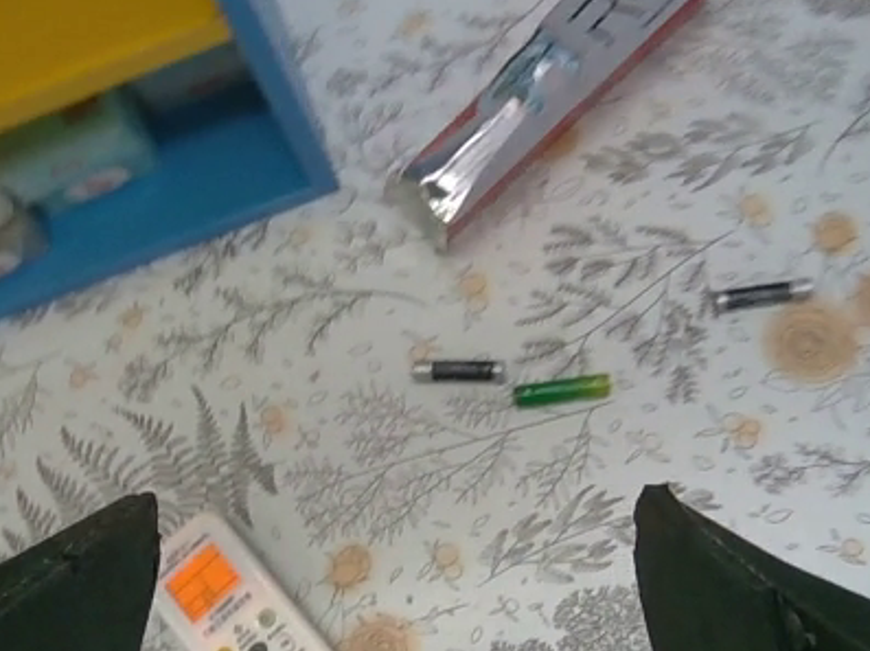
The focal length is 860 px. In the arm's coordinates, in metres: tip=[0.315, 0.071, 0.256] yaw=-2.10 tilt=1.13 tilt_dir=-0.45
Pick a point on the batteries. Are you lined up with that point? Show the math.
Batteries: at (562, 391)
Where the gripper would land if it went straight down: (492, 585)
Offset right in the image ≈ 0.035 m
Offset up in the image ≈ 0.087 m
Image right, in the arm's axes = (cos(yaw), sin(yaw)) = (cos(-2.10), sin(-2.10)) = (-0.505, -0.863)
Image up, in the arm's axes = (-sin(yaw), cos(yaw)) = (0.863, -0.505)
Move = offset right × image right + offset up × image up = 0.035 × (-0.505, -0.863) + 0.087 × (0.863, -0.505) = (0.057, -0.074) m
Goal = tip + move = (0.315, 0.071) + (0.057, -0.074) = (0.372, -0.003) m
Length of the move = √(0.057² + (-0.074)²) = 0.093 m
Lined up (within 0.02 m)? 0.093 ≥ 0.02, so no
